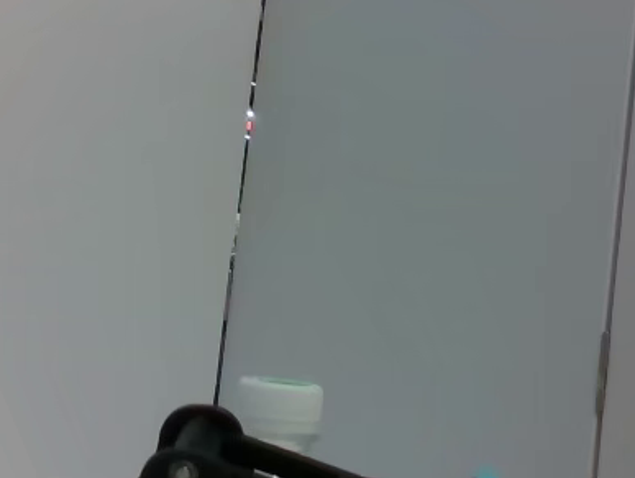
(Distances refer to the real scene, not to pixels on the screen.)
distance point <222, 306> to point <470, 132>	12 in
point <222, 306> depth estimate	34 in
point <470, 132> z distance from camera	26 in
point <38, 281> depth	31 in
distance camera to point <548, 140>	24 in
